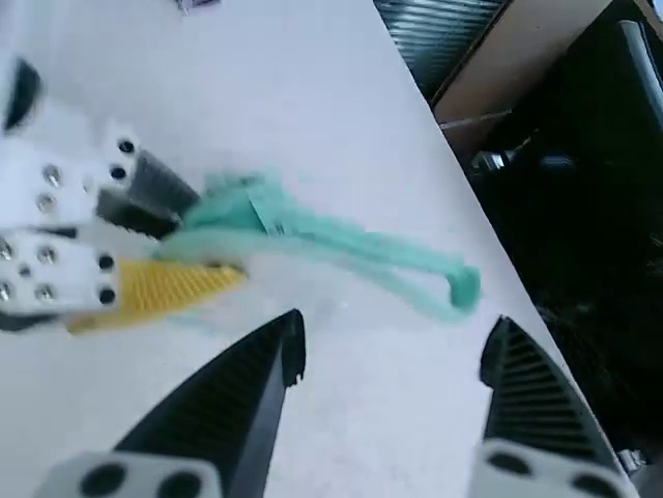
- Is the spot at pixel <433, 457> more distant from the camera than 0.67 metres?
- No.
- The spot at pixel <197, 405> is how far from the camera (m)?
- Close to 0.094 metres.
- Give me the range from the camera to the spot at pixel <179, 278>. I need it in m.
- I'd say 0.189 metres.
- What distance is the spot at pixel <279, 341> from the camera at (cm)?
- I'd estimate 12.0 centimetres.
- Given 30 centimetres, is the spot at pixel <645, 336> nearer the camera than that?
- No.
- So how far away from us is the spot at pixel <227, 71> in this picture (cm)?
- Estimated at 44.3 centimetres.
